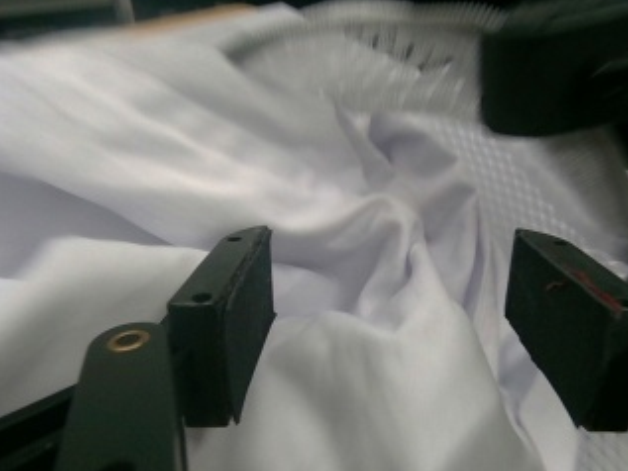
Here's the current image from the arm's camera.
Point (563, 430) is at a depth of 0.169 m.
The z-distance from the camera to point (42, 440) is 0.065 m.
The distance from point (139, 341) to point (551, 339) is 0.074 m.
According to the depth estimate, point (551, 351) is 0.079 m from the camera.
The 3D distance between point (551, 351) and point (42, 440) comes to 0.086 m.
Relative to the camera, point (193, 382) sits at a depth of 0.074 m.
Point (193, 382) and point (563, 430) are 0.166 m apart.
